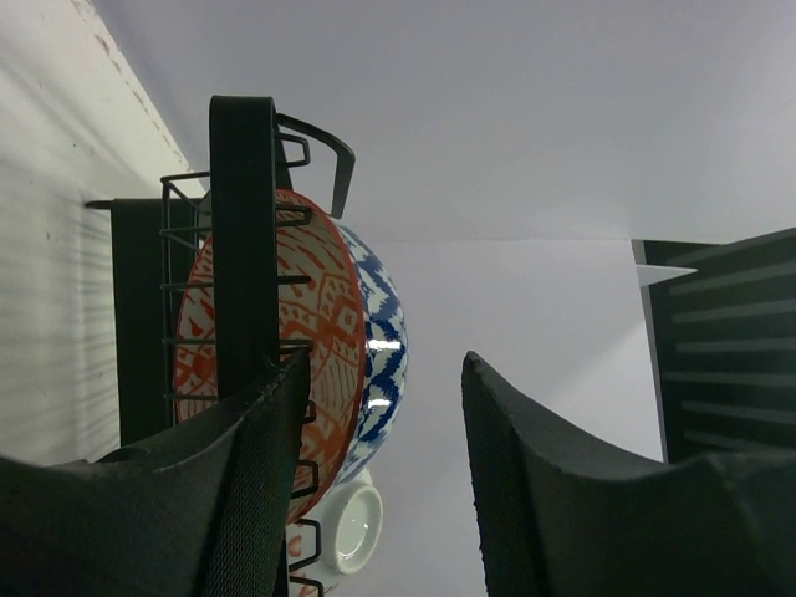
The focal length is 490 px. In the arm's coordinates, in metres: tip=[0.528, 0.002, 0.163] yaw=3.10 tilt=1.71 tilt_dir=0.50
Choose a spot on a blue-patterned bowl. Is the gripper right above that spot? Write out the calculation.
Blue-patterned bowl: at (386, 328)
Going straight down, the gripper lands at: (379, 382)
Offset right in the image: about -0.006 m
Offset up in the image: about -0.015 m (measured in the arm's xy plane; from this camera angle, the point appears above the landing spot)
Image right, in the arm's axes = (cos(yaw), sin(yaw)) = (cos(3.10), sin(3.10)) = (-0.999, 0.042)
Image up, in the arm's axes = (-sin(yaw), cos(yaw)) = (-0.042, -0.999)
Move = offset right * image right + offset up * image up = -0.006 * (-0.999, 0.042) + (-0.015) * (-0.042, -0.999) = (0.007, 0.015) m
New position = tip + move = (0.528, 0.002) + (0.007, 0.015) = (0.535, 0.017) m
Length of the move = sqrt(0.007^2 + 0.015^2) = 0.017 m
Lined up (within 0.02 m)? 0.017 < 0.02, so yes
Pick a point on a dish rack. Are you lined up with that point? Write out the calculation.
Dish rack: at (250, 164)
Going straight down, the gripper lands at: (379, 382)
Offset right in the image: about -0.022 m
Offset up in the image: about -0.063 m (measured in the arm's xy plane; from this camera angle, the point appears above the landing spot)
Image right, in the arm's axes = (cos(yaw), sin(yaw)) = (cos(3.10), sin(3.10)) = (-0.999, 0.042)
Image up, in the arm's axes = (-sin(yaw), cos(yaw)) = (-0.042, -0.999)
Move = offset right * image right + offset up * image up = -0.022 * (-0.999, 0.042) + (-0.063) * (-0.042, -0.999) = (0.025, 0.062) m
New position = tip + move = (0.528, 0.002) + (0.025, 0.062) = (0.553, 0.064) m
Length of the move = sqrt(0.025^2 + 0.062^2) = 0.067 m
Lined up (within 0.02 m)? 0.067 >= 0.02, so no
